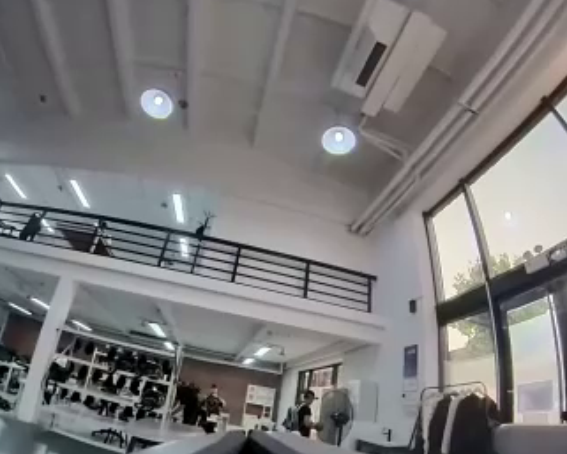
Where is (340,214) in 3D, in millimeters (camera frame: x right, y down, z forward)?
(1123, -261, 5486)

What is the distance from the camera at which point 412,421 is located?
289.3cm

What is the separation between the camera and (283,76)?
14.299 feet

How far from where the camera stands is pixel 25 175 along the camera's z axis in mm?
4317

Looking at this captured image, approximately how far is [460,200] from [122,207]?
6.354 metres

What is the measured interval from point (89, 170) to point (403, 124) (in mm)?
5636

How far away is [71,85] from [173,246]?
12.696 feet

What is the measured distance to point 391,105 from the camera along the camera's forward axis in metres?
3.982

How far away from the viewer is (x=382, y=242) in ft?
16.921

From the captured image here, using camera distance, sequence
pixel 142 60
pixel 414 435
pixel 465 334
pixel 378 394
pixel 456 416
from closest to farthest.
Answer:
1. pixel 456 416
2. pixel 414 435
3. pixel 465 334
4. pixel 378 394
5. pixel 142 60

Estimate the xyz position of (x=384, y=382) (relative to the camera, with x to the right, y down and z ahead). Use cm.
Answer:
(168.0, 235.2, 369.9)

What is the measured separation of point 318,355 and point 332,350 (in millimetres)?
434

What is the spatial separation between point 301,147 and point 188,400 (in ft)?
16.454

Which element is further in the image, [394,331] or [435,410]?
[394,331]

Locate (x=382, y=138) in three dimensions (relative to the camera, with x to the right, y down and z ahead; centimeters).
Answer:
(162.3, -148.9, 450.2)

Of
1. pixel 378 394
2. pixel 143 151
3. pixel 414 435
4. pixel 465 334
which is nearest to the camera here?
pixel 414 435

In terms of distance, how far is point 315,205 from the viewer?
543.1cm

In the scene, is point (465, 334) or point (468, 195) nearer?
point (465, 334)

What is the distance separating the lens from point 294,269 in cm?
470.3

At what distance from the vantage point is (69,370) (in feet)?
9.166

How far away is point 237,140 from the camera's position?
544.7 centimetres

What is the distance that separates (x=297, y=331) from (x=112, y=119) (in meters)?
5.594

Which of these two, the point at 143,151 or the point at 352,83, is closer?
the point at 352,83
